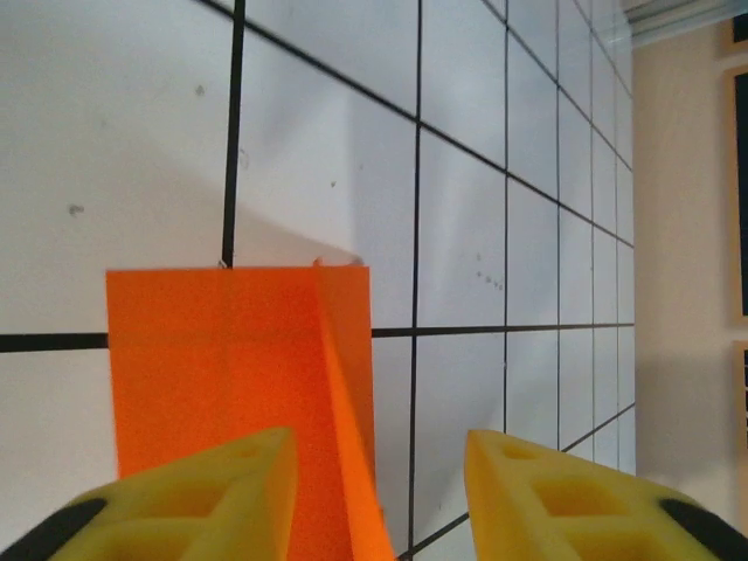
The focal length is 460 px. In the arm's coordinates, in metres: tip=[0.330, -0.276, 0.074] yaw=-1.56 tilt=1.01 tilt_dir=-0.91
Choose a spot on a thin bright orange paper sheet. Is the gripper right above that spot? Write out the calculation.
Thin bright orange paper sheet: pixel (224, 355)
Going straight down, the gripper lands at: (207, 411)
Error right in the picture ~ 0.004 m
Error up in the picture ~ 0.016 m
Picture right, in the arm's axes = (cos(yaw), sin(yaw)) = (cos(-1.56), sin(-1.56)) = (0.011, -1.000)
Picture up, in the arm's axes = (-sin(yaw), cos(yaw)) = (1.000, 0.011)
Move = error right * picture right + error up * picture up = 0.004 * (0.011, -1.000) + 0.016 * (1.000, 0.011) = (0.016, -0.004) m
Goal = tip + move = (0.330, -0.276) + (0.016, -0.004) = (0.346, -0.280) m
Length of the move = sqrt(0.016**2 + (-0.004)**2) = 0.016 m
Lined up (within 0.02 m)? 0.016 < 0.02, so yes
